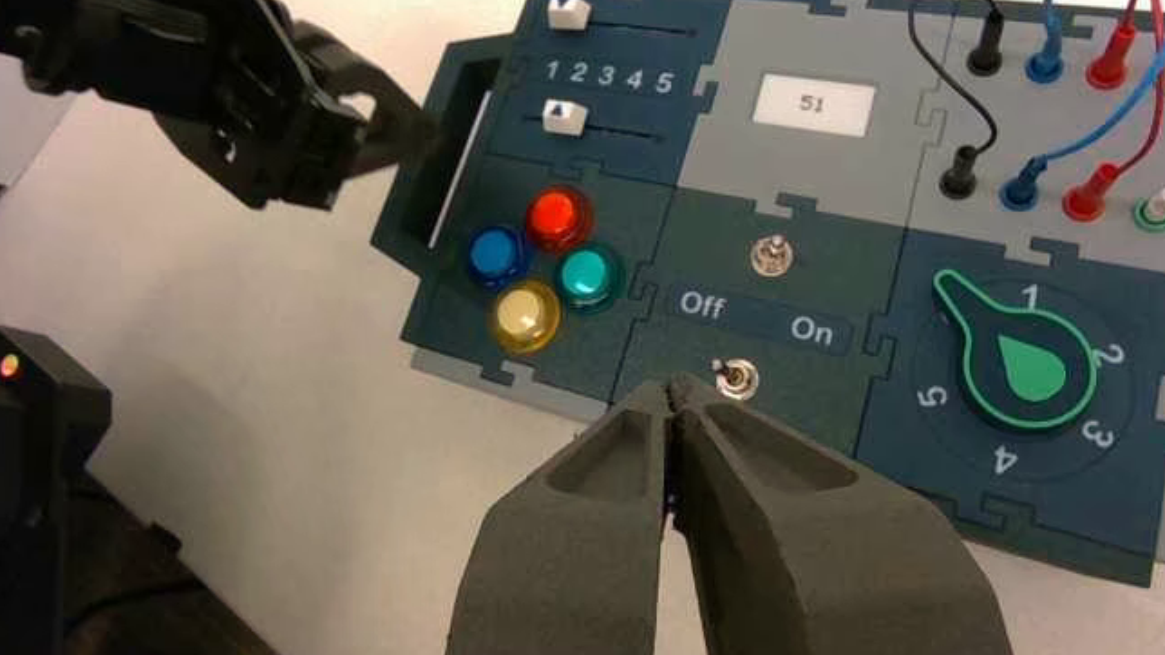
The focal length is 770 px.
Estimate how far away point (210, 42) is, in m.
0.263
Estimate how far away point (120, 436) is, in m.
0.508
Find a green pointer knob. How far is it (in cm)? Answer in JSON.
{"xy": [1030, 364], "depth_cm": 26.2}
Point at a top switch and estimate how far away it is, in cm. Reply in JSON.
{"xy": [567, 6], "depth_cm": 37.8}
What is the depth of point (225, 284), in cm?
51.7
